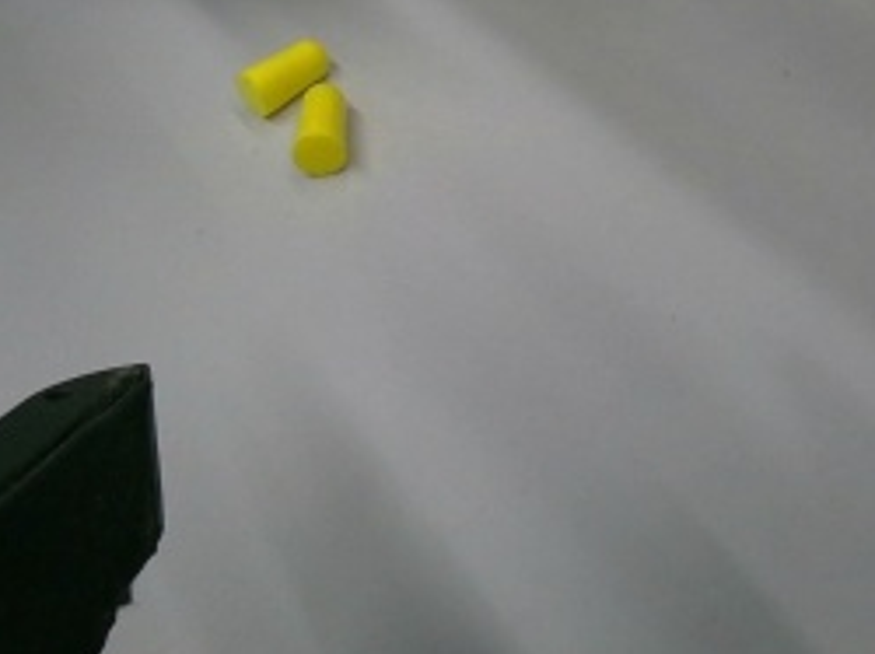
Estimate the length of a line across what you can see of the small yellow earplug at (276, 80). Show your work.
Physical span ≈ 2.5 cm
Edge pixels: (242, 98), (327, 56)
Apparent span = √((327 − 242)² + (98 − 56)²) = 95 px
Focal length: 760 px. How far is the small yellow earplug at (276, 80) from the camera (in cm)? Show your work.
Distance from the camera = focal length × physical span / apparent span = 760 × 2.5 / 95 = 20.0 cm
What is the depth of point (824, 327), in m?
0.14
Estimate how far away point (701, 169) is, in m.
0.17
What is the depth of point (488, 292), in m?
0.16
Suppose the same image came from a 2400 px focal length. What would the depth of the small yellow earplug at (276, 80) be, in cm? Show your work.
Distance from the camera = focal length × physical span / apparent span = 2400 × 2.5 / 95 = 63.2 cm
